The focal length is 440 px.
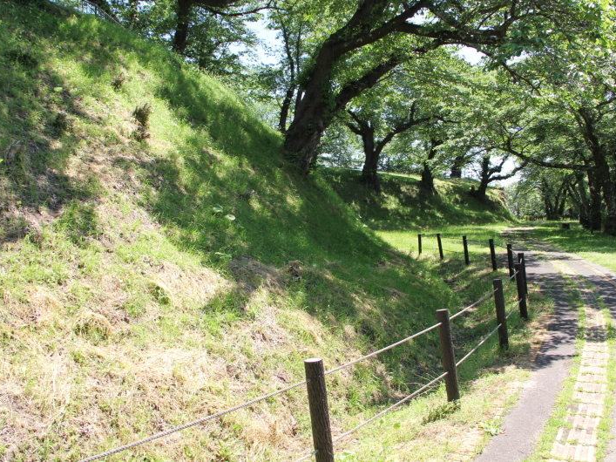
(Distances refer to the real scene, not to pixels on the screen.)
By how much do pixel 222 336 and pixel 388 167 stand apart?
5568cm

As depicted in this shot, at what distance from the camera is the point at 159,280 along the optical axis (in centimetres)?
578

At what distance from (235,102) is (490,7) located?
8.19 meters

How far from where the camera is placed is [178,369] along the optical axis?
15.5ft

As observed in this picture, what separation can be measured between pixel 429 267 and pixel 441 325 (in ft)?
33.4

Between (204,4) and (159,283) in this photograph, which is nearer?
(159,283)

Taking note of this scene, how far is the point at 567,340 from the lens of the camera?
24.1 feet

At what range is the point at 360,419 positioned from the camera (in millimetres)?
5533

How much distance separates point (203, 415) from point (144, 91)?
8863 mm

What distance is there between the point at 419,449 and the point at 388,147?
45.6 metres

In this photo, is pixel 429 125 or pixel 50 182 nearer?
pixel 50 182

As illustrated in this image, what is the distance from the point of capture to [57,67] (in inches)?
356

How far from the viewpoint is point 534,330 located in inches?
322

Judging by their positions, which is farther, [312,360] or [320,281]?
[320,281]

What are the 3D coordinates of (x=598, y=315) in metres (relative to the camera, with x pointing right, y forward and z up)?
(5.84, 8.70, -1.69)

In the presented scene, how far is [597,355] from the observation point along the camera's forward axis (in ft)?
21.3

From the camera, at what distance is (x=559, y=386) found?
548 centimetres

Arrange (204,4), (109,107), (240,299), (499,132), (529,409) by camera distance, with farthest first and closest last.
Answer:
(499,132) > (204,4) > (109,107) > (240,299) > (529,409)

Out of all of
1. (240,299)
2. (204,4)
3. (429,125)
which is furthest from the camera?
(429,125)

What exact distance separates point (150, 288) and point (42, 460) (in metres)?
2.38

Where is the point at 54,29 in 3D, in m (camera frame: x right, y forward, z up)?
(-6.21, 10.81, 4.94)

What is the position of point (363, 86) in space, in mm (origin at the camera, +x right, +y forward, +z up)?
(1806, 14113, 4664)

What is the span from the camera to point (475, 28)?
11.5 meters
